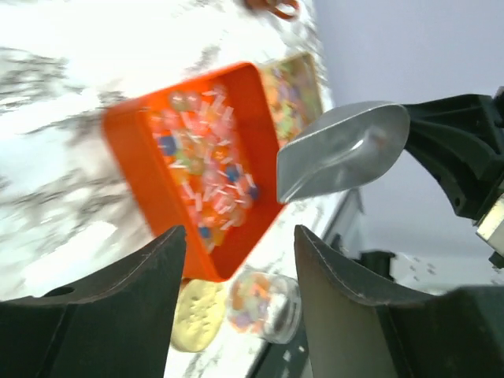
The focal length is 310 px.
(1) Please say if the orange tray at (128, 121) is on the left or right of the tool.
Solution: My answer: left.
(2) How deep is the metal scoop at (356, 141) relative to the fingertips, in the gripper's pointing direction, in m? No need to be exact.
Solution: 0.13 m from the fingertips.
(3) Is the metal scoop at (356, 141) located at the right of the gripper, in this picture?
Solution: Yes.
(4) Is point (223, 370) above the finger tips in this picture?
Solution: No.
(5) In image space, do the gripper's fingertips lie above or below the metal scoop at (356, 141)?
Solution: The gripper's fingertips appear below the metal scoop at (356, 141) in the image.
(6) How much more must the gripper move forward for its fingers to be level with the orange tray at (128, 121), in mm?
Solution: About 111 mm along the axis.
